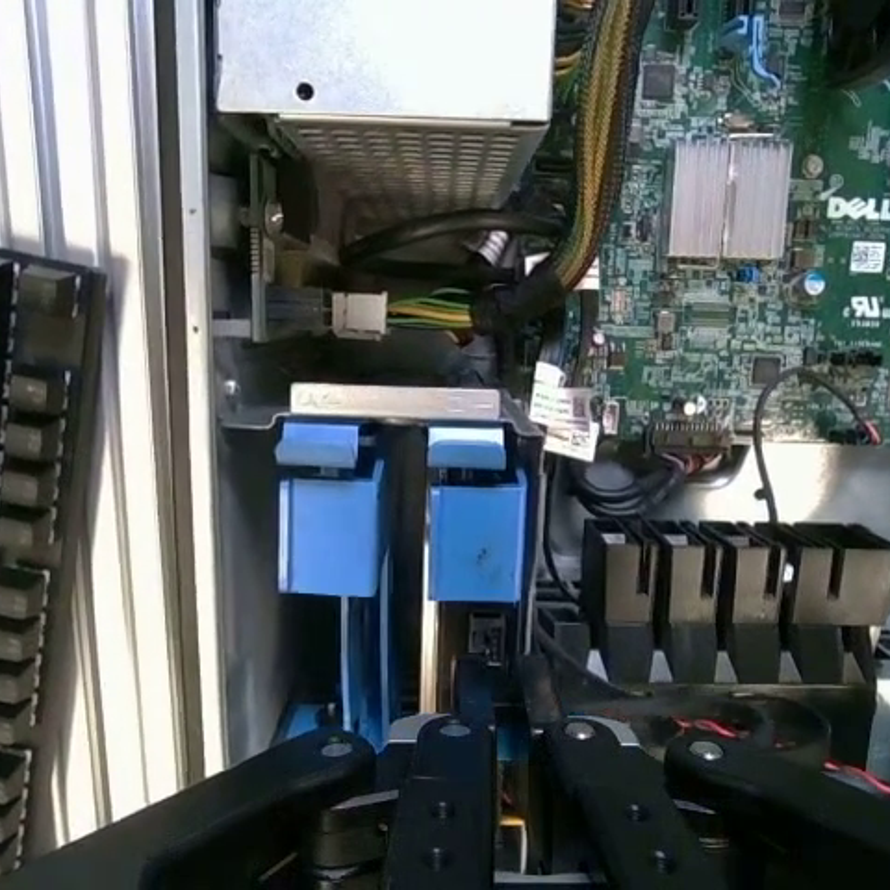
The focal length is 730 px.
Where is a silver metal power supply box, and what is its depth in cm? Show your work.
Location: (416, 102)
Edge pixels: (267, 116), (549, 116)
Apparent span = 549 - 267 = 282 px
Actual span ≈ 5.3 cm
Depth = focal length × actual span / apparent span = 730 × 5.3 / 282 = 13.7 cm
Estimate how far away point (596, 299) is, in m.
0.236
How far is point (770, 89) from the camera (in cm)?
27.3
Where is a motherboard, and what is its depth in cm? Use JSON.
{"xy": [777, 240], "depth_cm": 27.2}
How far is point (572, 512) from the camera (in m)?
0.305
